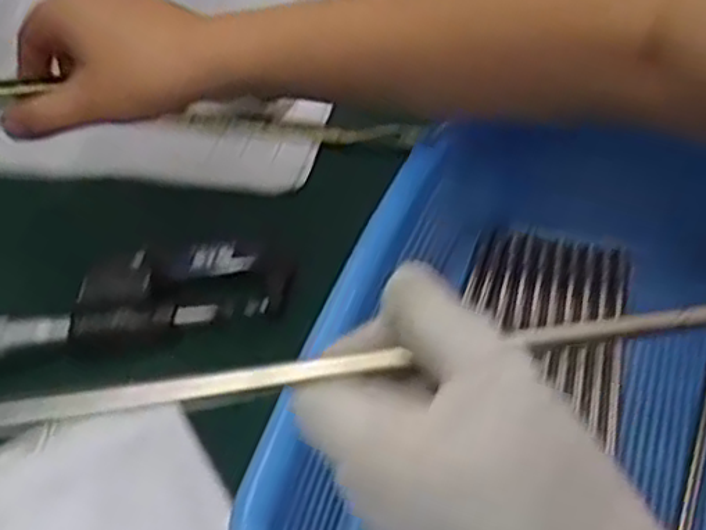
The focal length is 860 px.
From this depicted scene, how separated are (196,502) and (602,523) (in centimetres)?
20.0

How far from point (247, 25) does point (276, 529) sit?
21.8cm

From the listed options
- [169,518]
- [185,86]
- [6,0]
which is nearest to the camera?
[169,518]

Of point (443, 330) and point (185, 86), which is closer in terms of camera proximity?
point (443, 330)

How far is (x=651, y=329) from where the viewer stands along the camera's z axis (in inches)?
10.52

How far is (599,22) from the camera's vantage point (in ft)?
1.10

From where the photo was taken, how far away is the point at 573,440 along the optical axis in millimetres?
219

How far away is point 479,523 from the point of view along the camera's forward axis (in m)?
0.22

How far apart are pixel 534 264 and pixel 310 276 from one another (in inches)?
5.66

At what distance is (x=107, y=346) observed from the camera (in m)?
0.43

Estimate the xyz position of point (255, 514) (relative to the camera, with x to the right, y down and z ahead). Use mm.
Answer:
(-31, 80, 279)

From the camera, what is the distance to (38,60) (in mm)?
431

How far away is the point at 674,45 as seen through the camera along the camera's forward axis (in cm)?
32.2

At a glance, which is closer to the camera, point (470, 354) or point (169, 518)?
point (470, 354)

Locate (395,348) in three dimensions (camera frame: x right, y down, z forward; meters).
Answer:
(0.013, 0.026, 0.262)

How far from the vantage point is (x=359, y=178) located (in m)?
0.52

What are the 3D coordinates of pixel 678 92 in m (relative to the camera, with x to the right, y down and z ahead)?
(0.123, -0.065, 0.322)

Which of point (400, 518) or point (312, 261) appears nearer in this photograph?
point (400, 518)

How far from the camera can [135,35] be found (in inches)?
15.26

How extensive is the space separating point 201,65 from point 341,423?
209 millimetres

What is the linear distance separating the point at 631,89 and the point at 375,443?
18.9 centimetres

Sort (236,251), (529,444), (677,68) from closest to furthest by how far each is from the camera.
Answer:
(529,444), (677,68), (236,251)

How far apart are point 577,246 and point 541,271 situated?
24 millimetres
